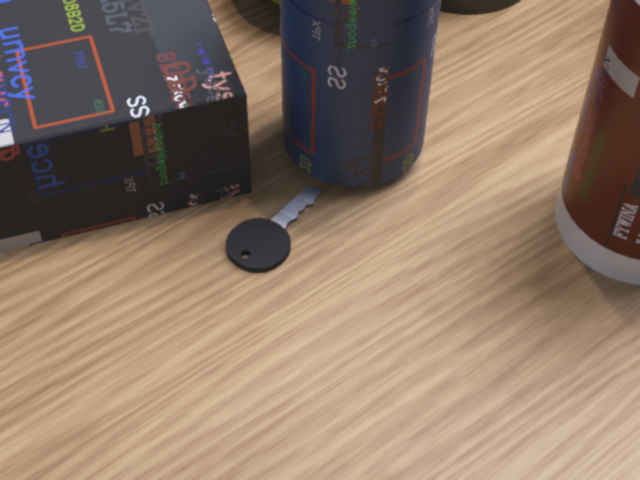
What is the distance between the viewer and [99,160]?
0.420m

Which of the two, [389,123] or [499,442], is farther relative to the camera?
[389,123]

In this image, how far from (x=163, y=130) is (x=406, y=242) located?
0.107 meters

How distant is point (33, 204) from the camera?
426 millimetres

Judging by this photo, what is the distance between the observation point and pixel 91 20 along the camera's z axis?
1.455 feet

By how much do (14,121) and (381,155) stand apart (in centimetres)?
14.3

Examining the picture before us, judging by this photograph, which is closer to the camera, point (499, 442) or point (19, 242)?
point (499, 442)

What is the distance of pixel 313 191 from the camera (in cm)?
46.0

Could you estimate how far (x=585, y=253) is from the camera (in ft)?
1.435

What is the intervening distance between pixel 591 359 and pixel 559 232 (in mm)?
61

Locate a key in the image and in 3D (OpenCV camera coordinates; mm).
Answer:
[267, 236], at (-21, -1, 444)

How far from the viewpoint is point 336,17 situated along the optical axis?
39.1 cm

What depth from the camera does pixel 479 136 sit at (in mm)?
485

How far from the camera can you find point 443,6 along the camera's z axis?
0.536m

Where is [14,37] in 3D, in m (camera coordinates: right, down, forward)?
(-0.120, -0.080, 0.436)

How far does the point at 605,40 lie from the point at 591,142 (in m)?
0.041

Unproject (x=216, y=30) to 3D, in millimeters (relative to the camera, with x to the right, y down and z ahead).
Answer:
(-41, -83, 441)

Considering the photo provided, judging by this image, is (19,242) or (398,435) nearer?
(398,435)
